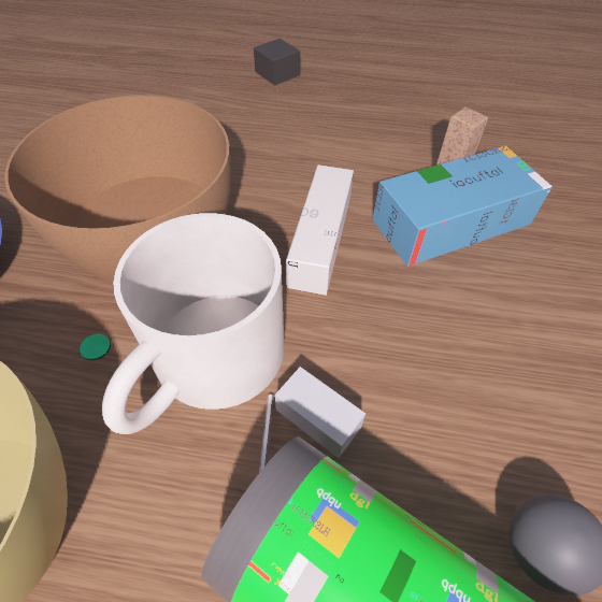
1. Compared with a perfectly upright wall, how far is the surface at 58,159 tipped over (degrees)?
9°
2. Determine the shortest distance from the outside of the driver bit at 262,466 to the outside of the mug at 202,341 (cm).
0.5 centimeters
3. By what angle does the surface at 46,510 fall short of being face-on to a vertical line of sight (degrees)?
81°
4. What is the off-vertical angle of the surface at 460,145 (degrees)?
0°
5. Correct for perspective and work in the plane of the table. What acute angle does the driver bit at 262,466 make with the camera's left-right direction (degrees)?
86°
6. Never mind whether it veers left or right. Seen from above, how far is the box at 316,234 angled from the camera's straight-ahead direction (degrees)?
12°
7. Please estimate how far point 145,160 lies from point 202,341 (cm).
22.2 centimeters
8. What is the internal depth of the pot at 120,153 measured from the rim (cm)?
6.2 centimeters
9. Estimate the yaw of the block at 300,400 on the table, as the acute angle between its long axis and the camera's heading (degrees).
52°
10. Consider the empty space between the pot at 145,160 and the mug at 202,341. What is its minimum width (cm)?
1.1 centimeters
